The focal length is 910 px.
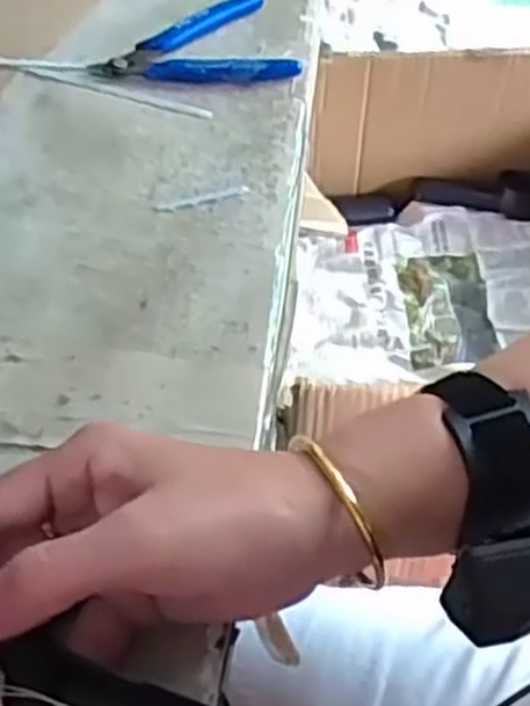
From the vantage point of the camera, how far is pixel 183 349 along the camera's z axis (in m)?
0.43

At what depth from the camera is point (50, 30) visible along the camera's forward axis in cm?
58.2

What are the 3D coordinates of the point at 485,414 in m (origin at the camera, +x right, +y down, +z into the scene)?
(0.081, 0.023, 0.330)

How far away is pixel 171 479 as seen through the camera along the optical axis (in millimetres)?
302

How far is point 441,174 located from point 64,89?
1.905ft

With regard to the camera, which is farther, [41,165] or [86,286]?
[41,165]

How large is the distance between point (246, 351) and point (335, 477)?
0.409 feet

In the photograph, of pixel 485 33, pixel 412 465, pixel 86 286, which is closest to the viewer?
pixel 412 465

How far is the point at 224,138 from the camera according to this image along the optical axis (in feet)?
1.70

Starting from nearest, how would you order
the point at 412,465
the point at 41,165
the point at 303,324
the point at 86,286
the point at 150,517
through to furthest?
the point at 150,517
the point at 412,465
the point at 86,286
the point at 41,165
the point at 303,324

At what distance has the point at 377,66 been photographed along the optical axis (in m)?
0.90

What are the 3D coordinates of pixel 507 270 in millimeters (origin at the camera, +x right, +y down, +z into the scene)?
(260, -88, 968)

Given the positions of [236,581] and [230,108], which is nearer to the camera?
[236,581]

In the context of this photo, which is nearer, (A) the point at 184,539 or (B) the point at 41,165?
(A) the point at 184,539

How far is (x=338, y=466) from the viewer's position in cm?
31.8

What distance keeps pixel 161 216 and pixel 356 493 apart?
0.741 ft

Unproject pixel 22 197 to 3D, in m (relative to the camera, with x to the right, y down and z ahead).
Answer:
(-0.130, -0.083, 0.489)

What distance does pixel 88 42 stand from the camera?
57.5 centimetres

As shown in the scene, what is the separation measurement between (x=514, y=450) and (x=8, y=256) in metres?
0.27

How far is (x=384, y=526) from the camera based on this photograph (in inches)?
12.61

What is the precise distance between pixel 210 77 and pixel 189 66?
0.01m

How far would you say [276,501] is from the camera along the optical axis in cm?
30.4

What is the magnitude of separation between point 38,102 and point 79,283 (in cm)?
14.8
